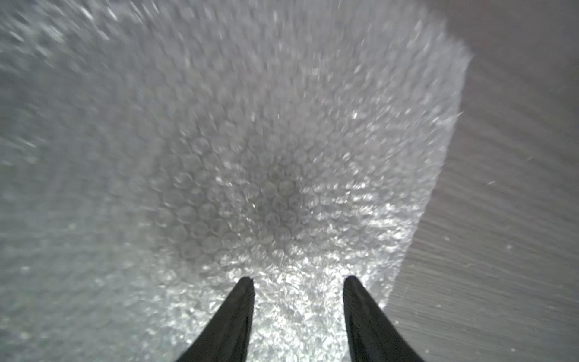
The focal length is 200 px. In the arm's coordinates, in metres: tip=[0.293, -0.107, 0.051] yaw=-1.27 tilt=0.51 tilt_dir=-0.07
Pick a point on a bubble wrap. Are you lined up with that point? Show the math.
Bubble wrap: pixel (224, 140)
Going straight down, the gripper lands at: (282, 259)
Offset right in the image ≈ -0.034 m
Offset up in the image ≈ 0.069 m
Image right, in the arm's axes = (cos(yaw), sin(yaw)) = (cos(-1.27), sin(-1.27)) = (0.296, -0.955)
Image up, in the arm's axes = (-sin(yaw), cos(yaw)) = (0.955, 0.296)
Move = offset right · image right + offset up · image up = -0.034 · (0.296, -0.955) + 0.069 · (0.955, 0.296) = (0.056, 0.053) m
Target = tip + move = (0.293, -0.107) + (0.056, 0.053) = (0.349, -0.054) m
Distance to move = √(0.056² + 0.053²) = 0.077 m
Lined up (within 0.02 m)? 0.077 ≥ 0.02, so no
